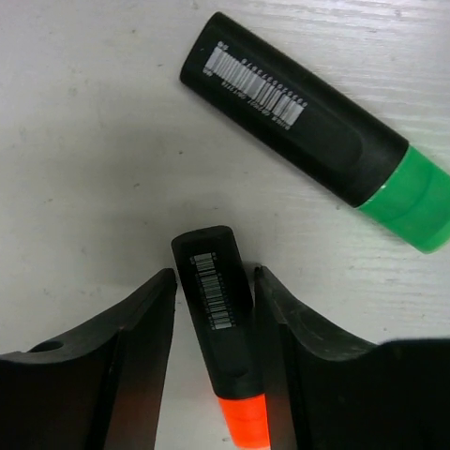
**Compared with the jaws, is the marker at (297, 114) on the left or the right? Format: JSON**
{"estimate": "right"}

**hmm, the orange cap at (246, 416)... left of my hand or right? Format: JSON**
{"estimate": "right"}

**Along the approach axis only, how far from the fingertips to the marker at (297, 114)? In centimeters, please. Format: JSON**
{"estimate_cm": 1.9}

